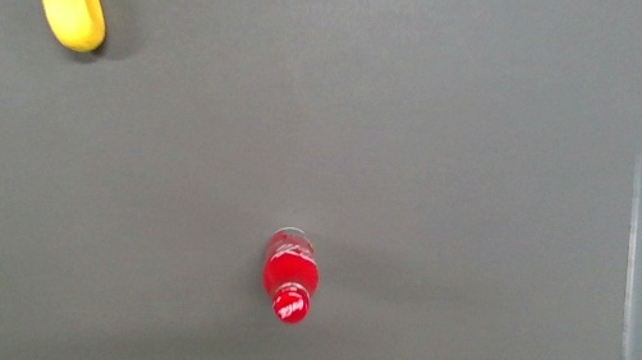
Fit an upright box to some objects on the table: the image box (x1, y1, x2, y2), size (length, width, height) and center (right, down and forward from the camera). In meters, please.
red soda bottle: [263, 229, 318, 324], [0.043, 0.039, 0.197], [-0.030, 0.075, 0.457] m

